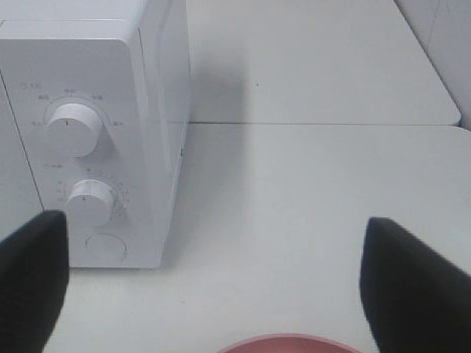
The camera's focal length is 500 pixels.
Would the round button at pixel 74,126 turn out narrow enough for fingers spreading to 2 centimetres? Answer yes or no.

no

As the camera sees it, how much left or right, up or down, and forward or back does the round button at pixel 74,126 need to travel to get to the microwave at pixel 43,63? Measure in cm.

1.7 centimetres to the left, 4.3 centimetres up, 1.3 centimetres back

